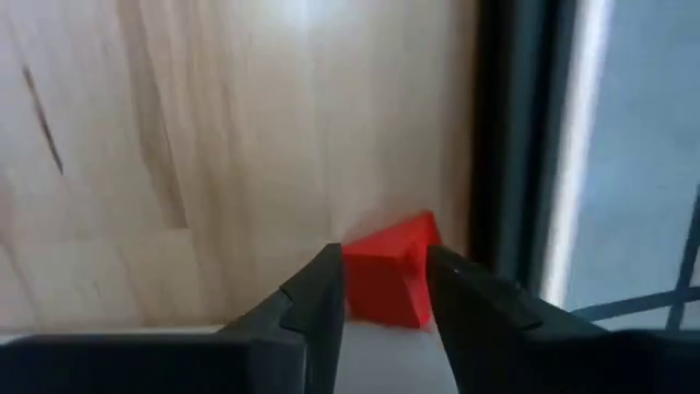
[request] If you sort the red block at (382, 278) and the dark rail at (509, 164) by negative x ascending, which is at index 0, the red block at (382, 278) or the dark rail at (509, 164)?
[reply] the dark rail
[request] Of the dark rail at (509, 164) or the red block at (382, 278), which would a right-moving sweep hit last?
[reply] the dark rail
